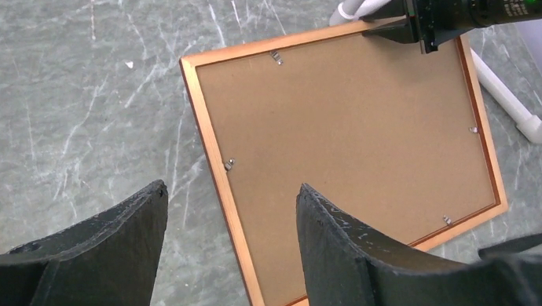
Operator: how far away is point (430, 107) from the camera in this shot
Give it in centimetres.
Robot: 50.6 cm.
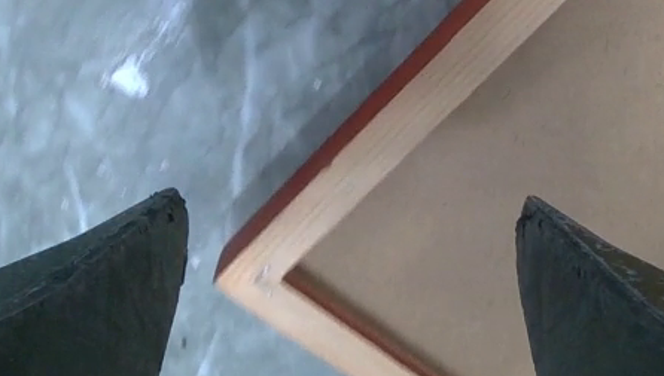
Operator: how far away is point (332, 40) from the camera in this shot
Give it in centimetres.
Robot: 17.5 cm.
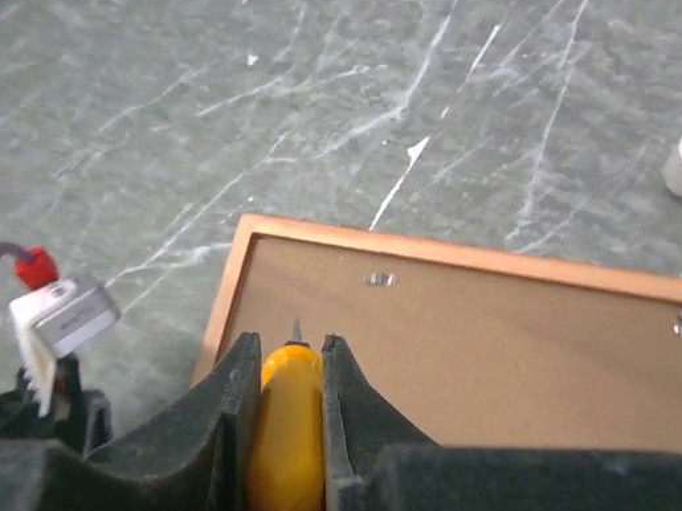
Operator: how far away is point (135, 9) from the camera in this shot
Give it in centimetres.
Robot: 56.4 cm.
